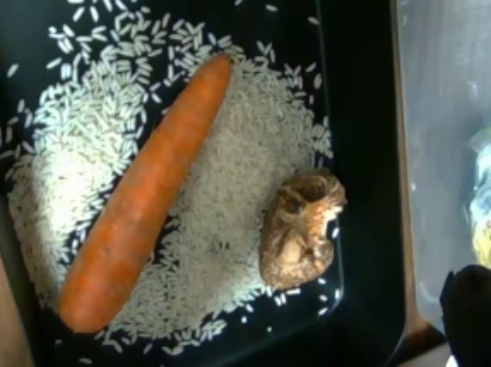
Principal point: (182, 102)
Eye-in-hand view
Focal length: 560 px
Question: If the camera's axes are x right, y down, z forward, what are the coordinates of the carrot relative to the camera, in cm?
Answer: (-2.6, 5.9, 23.2)

